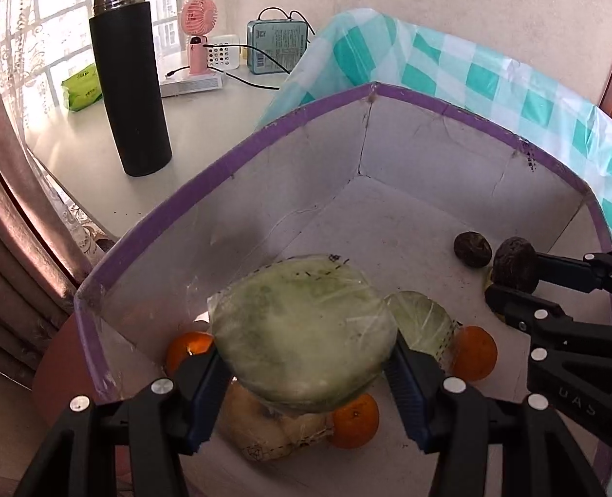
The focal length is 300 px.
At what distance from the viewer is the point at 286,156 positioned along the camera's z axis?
216 millimetres

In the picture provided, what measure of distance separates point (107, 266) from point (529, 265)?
225mm

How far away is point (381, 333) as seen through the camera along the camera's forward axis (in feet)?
0.330

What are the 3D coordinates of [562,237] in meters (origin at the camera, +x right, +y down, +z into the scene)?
(0.256, -0.012, 0.219)

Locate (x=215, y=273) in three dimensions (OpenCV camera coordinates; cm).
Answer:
(-6.3, 1.7, 20.1)

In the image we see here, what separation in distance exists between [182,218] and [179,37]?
117.7cm

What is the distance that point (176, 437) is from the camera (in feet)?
0.204

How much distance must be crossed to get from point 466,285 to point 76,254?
0.714 meters

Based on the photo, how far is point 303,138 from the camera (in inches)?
8.75

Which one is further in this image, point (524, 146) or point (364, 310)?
point (524, 146)

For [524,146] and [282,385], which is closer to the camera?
[282,385]

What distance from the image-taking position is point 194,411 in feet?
0.238

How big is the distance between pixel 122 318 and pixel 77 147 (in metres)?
0.418

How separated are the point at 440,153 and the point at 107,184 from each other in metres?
0.380

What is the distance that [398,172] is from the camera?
31.5 cm

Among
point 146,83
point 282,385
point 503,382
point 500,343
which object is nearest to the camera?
point 282,385

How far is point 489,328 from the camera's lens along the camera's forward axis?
0.220 meters

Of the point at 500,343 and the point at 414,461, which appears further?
the point at 500,343

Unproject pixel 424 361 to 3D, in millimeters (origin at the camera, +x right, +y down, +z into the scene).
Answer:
(41, 39, 93)

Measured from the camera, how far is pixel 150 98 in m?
0.259

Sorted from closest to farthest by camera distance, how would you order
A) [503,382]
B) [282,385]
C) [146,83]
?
[282,385], [503,382], [146,83]

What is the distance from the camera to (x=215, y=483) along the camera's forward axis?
0.276 ft
